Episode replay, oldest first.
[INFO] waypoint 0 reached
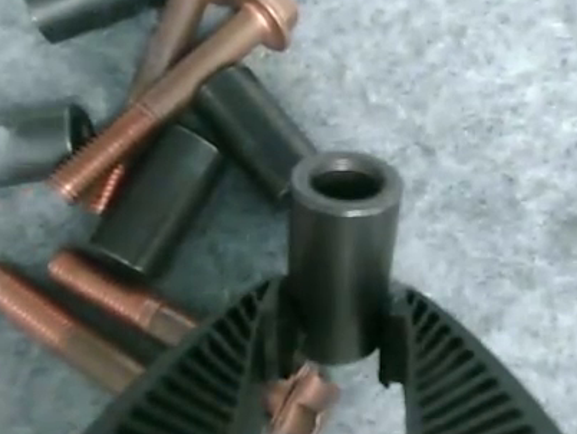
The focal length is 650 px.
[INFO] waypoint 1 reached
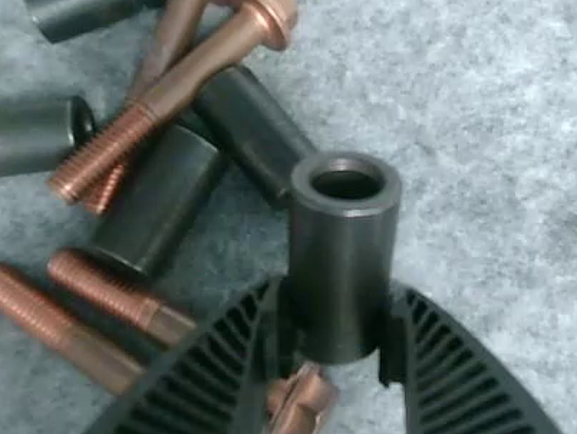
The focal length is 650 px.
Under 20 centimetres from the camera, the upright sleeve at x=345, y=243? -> Yep
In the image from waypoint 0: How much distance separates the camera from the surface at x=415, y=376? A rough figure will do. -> 10 centimetres
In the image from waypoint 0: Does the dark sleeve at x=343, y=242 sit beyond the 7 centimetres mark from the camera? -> Yep
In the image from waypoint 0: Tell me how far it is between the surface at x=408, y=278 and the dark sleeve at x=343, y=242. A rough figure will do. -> 5 centimetres
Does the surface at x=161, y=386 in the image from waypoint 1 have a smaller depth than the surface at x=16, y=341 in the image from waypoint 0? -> Yep
